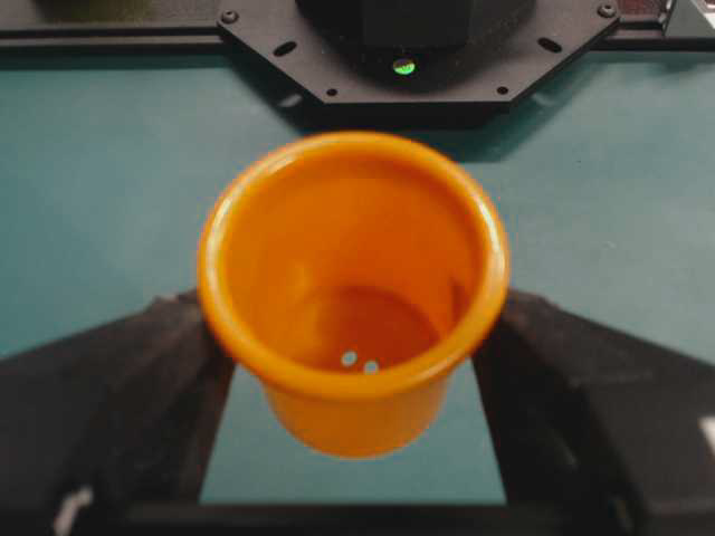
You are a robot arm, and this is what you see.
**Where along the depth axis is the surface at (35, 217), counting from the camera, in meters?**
0.298

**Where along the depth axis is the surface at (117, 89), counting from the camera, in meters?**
0.348

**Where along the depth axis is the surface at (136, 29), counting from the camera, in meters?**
0.363

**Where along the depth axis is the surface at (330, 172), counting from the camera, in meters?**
0.140

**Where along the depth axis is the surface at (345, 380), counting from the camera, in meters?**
0.108

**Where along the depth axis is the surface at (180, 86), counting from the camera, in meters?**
0.347

